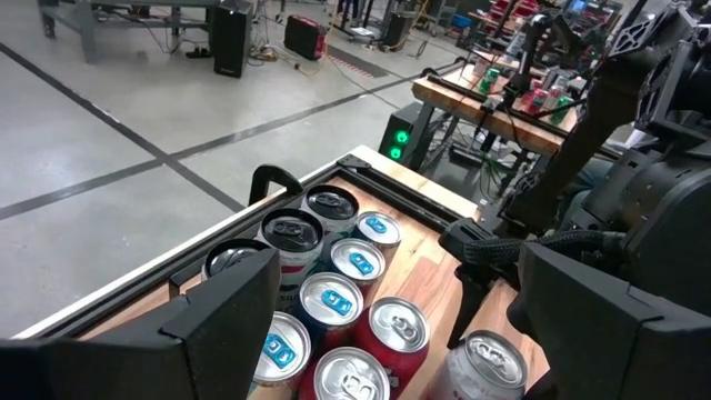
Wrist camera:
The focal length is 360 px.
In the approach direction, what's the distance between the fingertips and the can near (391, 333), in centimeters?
14.2 centimeters along the approach axis.

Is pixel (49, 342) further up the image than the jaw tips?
No.

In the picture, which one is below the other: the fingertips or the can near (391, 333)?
The can near (391, 333) appears below the fingertips in the picture.

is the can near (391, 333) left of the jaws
no

